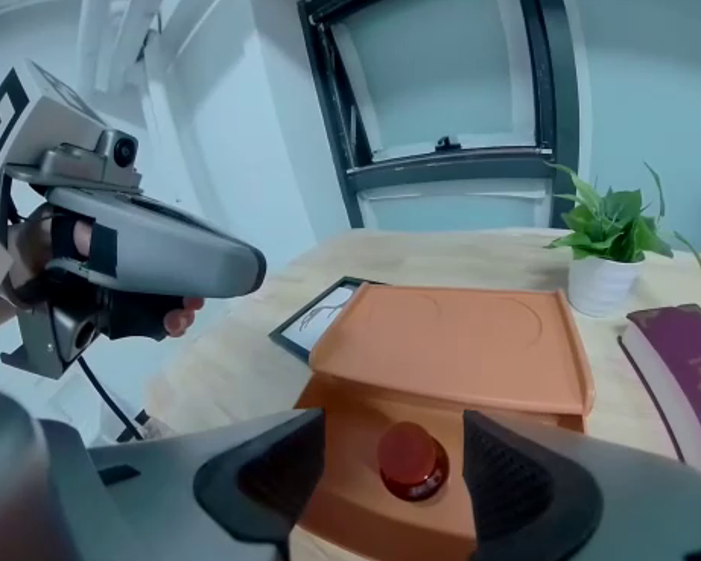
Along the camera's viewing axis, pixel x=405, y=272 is 47 cm out.
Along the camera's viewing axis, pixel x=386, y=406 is 22 cm out.
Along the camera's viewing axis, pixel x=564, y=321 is 16 cm out.
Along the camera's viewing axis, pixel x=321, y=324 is 38 cm out.
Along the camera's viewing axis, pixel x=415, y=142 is 99 cm out.
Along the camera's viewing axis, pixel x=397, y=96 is 91 cm out.
